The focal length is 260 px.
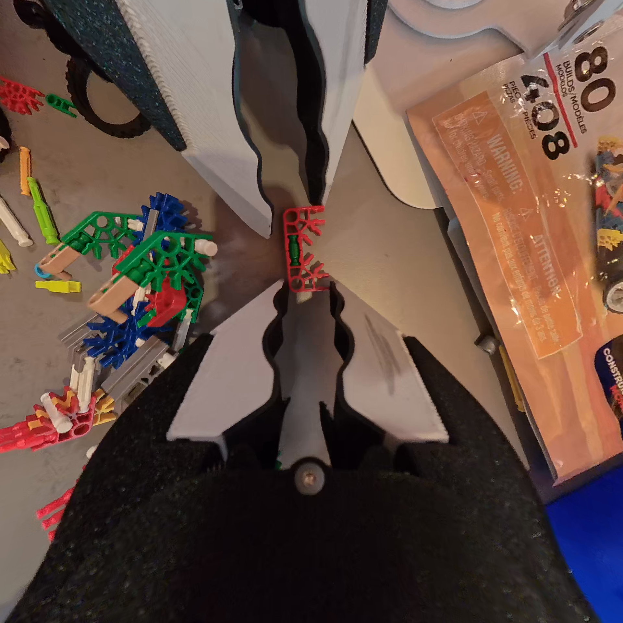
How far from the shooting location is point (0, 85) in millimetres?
144

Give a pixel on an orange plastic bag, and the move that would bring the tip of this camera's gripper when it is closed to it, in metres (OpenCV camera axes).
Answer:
(505, 236), offset (0.106, -0.026, -0.009)

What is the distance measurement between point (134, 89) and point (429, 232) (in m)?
0.151

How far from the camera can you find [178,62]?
0.068 meters

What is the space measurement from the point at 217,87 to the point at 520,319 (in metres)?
0.176

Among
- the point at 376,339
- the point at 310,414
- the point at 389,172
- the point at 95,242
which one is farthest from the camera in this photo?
the point at 310,414

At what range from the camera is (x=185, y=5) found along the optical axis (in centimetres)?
6.2

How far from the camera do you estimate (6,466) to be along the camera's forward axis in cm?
17.0

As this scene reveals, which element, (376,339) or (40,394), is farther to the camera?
(40,394)

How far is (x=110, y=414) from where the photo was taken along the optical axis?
166 mm

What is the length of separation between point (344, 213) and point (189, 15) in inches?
4.26

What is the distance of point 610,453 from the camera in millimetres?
158

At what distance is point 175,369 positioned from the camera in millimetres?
80

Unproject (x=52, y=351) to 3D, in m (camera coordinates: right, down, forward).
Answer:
(-0.161, 0.025, 0.163)

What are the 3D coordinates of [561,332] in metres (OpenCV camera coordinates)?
(0.142, 0.012, 0.148)

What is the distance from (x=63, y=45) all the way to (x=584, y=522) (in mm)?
409

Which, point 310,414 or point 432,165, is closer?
point 432,165

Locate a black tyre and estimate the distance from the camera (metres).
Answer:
(101, 114), 0.147 metres

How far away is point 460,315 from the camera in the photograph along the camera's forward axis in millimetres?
168
